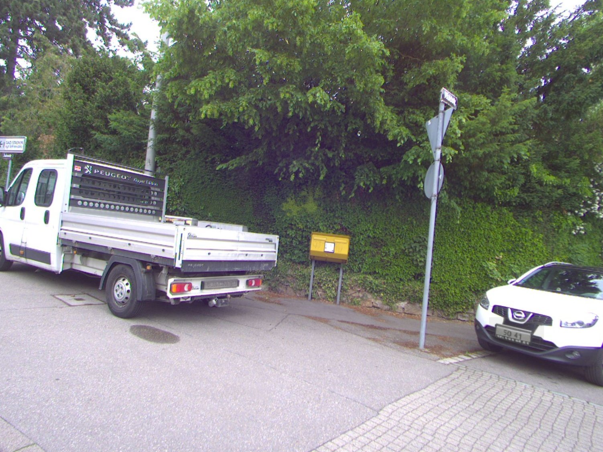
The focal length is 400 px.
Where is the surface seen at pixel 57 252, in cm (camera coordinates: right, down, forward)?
(-399, 41, 637)

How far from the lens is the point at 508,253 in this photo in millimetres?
9235

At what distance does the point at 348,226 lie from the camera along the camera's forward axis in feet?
29.3

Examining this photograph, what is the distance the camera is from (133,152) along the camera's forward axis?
402 inches

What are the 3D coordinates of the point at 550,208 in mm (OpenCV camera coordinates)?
(6252, -413, 10143)

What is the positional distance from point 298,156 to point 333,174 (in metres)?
0.92

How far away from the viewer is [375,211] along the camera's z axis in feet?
29.4

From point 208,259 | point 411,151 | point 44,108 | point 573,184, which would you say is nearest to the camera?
point 208,259

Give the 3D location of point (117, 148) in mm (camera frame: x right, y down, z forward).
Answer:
(-4831, -1958, 10290)

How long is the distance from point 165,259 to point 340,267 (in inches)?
189

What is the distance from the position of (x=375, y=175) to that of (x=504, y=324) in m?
3.60

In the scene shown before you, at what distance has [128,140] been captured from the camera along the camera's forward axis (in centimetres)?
993

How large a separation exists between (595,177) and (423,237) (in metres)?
4.81

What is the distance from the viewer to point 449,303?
9.06 metres

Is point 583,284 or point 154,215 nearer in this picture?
point 154,215

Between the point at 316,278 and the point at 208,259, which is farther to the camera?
the point at 316,278

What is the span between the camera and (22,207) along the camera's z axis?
22.8 feet

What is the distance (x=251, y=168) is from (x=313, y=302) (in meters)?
3.22

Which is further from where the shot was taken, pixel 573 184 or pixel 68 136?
pixel 68 136

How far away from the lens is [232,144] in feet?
29.9

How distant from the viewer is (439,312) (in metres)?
9.10

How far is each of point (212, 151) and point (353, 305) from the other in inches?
187

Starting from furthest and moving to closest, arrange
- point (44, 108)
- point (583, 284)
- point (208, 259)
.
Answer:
point (44, 108)
point (583, 284)
point (208, 259)
